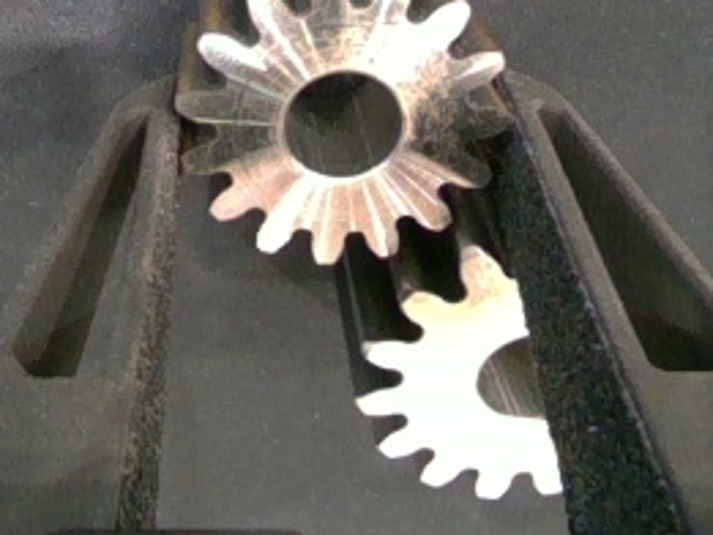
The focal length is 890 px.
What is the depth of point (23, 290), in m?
0.084
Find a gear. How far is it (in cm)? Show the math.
Position in the image: (351, 72)
Opposite edges: (221, 217), (408, 18)
Span in pixels = √((408 - 221)² + (217 - 18)²) = 273 px
Physical span ≈ 3.4 cm
Depth = focal length · physical span / span in pixels = 890 · 3.4 / 273 = 11.1 cm
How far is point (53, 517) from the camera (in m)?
0.064
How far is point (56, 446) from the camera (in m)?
0.069
